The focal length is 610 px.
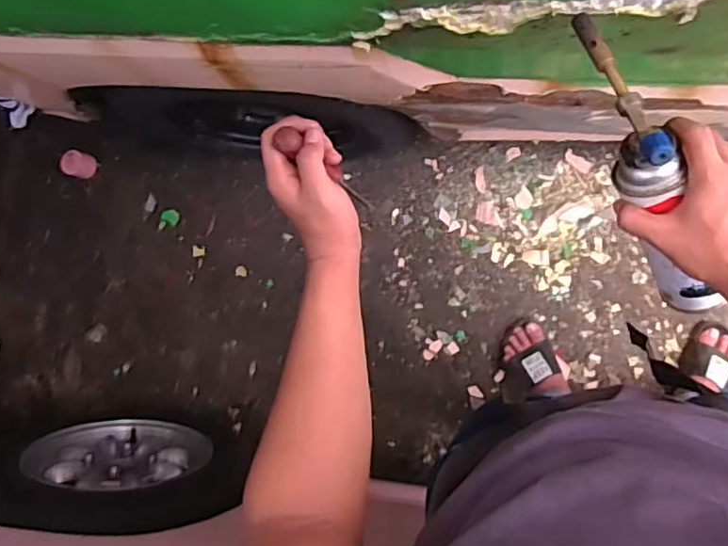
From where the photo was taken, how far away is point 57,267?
1.46 m

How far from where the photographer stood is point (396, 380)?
133.9 centimetres

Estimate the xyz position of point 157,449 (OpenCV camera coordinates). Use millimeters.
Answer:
(-398, 336, 1200)

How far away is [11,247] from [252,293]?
1.992 feet

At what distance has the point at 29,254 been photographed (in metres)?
1.46

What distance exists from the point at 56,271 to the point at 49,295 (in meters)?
0.06

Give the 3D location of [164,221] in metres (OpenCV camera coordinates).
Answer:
(-0.466, -0.124, 1.412)

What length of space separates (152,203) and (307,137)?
1047mm

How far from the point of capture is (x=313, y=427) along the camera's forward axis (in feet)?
1.49

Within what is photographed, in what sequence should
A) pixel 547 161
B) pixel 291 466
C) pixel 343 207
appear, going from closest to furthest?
pixel 291 466
pixel 343 207
pixel 547 161

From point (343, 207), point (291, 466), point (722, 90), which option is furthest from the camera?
point (722, 90)

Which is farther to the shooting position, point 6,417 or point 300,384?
point 6,417

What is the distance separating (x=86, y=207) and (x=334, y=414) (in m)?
1.22

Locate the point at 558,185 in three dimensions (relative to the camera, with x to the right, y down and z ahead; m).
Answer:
(0.411, -0.189, 1.272)

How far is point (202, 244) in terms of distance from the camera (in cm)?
140.4

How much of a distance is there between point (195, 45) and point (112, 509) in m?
0.81

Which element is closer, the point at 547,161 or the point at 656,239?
the point at 656,239

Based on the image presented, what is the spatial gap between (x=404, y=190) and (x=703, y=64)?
0.65 meters

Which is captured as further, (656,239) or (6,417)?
(6,417)

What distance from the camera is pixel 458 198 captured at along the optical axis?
1.31m

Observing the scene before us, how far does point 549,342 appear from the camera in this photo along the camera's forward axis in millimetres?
1285

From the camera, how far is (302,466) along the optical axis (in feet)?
1.43

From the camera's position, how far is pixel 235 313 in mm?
1395
